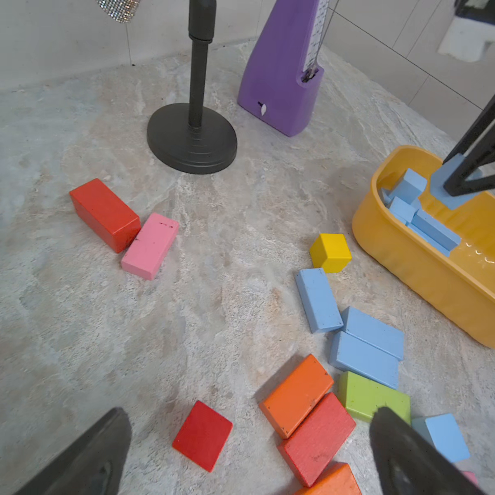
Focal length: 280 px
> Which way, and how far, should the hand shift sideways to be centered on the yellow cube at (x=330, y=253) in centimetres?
7.7 cm right, approximately.
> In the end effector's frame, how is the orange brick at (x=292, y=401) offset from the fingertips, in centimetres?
Measured from the fingertips in the gripper's own frame, the orange brick at (x=292, y=401) lies 3.0 cm right, 9.9 cm down and 8.0 cm forward.
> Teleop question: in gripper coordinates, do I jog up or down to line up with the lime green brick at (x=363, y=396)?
In the gripper frame, the vertical direction toward the lime green brick at (x=363, y=396) is down.
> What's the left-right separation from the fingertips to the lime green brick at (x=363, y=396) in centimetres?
Roughly 9.0 cm right for the lime green brick at (x=363, y=396).
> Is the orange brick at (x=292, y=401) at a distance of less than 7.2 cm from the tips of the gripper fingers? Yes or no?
No.
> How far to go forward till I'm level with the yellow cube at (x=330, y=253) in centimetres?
Estimated 18.5 cm.
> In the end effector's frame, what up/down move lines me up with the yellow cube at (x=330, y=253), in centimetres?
In gripper coordinates, the vertical correction needed to align with the yellow cube at (x=330, y=253) is 3.4 cm down.
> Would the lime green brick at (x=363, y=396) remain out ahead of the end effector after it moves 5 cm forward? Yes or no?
Yes.
